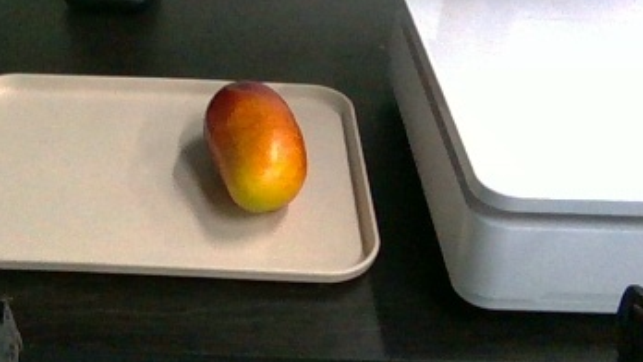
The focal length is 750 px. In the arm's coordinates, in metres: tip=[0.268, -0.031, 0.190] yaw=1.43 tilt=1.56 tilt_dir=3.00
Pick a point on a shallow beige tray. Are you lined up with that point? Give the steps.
Shallow beige tray: at (54, 170)
Going straight down, the gripper lands: below the picture
Offset right in the picture ≈ -0.130 m
Offset up in the picture ≈ 0.356 m
Picture right, in the arm's axes = (cos(yaw), sin(yaw)) = (cos(1.43), sin(1.43)) = (0.140, 0.990)
Picture up, in the arm's axes = (-sin(yaw), cos(yaw)) = (-0.990, 0.140)
Move = offset right * picture right + offset up * picture up = -0.130 * (0.140, 0.990) + 0.356 * (-0.990, 0.140) = (-0.371, -0.079) m
New position = tip + move = (0.268, -0.031) + (-0.371, -0.079) = (-0.103, -0.110) m
Distance to move = sqrt((-0.371)^2 + (-0.079)^2) = 0.379 m
Lined up (within 0.02 m)? 0.379 >= 0.02, so no
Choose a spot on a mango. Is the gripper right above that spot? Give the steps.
Mango: at (252, 128)
Going straight down, the gripper lands: below the picture
Offset right in the picture ≈ 0.003 m
Offset up in the picture ≈ 0.331 m
Picture right, in the arm's axes = (cos(yaw), sin(yaw)) = (cos(1.43), sin(1.43)) = (0.140, 0.990)
Picture up, in the arm's axes = (-sin(yaw), cos(yaw)) = (-0.990, 0.140)
Move = offset right * picture right + offset up * picture up = 0.003 * (0.140, 0.990) + 0.331 * (-0.990, 0.140) = (-0.327, 0.049) m
New position = tip + move = (0.268, -0.031) + (-0.327, 0.049) = (-0.059, 0.018) m
Distance to move = sqrt((-0.327)^2 + 0.049^2) = 0.331 m
Lined up (within 0.02 m)? 0.331 >= 0.02, so no
